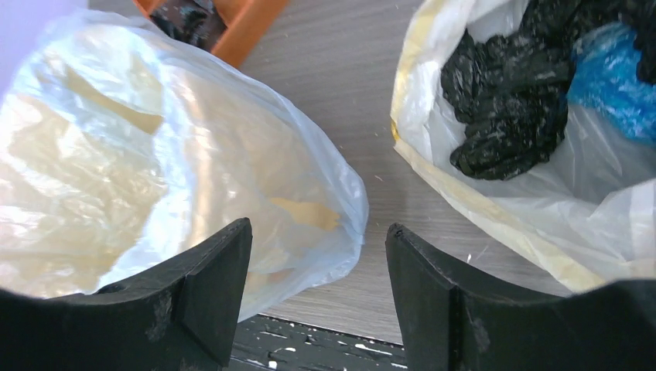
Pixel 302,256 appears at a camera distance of 0.232 m.
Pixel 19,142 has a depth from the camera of 0.265 m.
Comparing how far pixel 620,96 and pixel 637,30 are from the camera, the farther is pixel 620,96.
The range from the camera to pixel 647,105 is 0.257 m.
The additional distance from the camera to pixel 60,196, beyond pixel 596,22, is 0.037 m.
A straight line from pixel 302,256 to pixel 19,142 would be 0.247 m long.
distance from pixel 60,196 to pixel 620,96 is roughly 0.469 m
